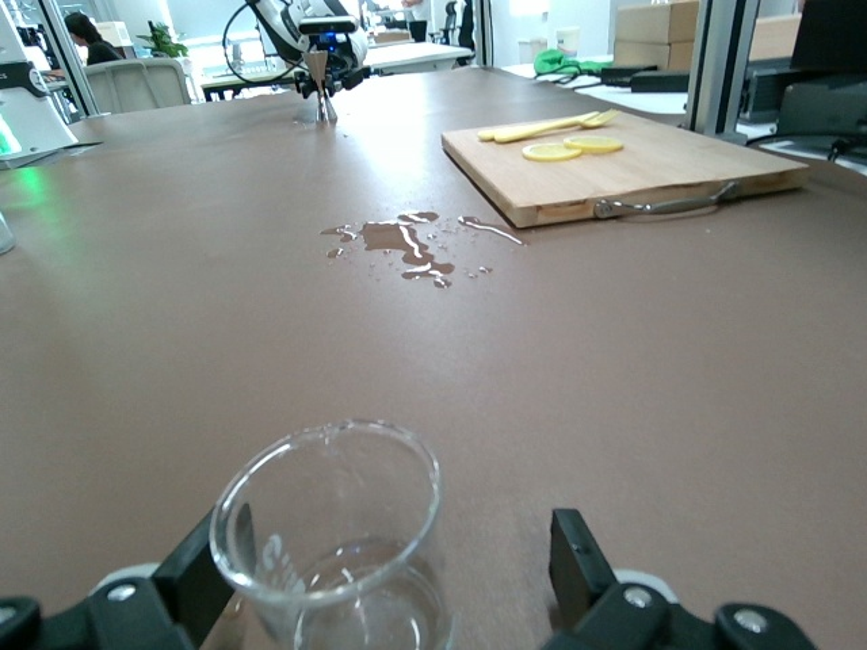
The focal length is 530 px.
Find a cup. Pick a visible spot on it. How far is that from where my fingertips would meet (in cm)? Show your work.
Where the fingertips would meet: pixel (402, 518), depth ~ 16.4 cm
Cup: pixel (323, 535), depth ~ 16.7 cm
Ahead = object depth - fingertip depth = 16.7 - 16.4 = 0.3 cm
Right of the fingertips ~ -2.5 cm
Down from the fingertips ~ 0.7 cm
Straight-line distance = sqrt(ahead**2 + right**2 + down**2) = sqrt(0.3**2 + (-2.5)**2 + 0.7**2) = 2.6 cm
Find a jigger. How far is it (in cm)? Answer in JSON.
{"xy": [317, 60], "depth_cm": 85.6}
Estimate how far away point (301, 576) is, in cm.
15.9
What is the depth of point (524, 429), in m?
0.208
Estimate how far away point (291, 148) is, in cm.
77.8
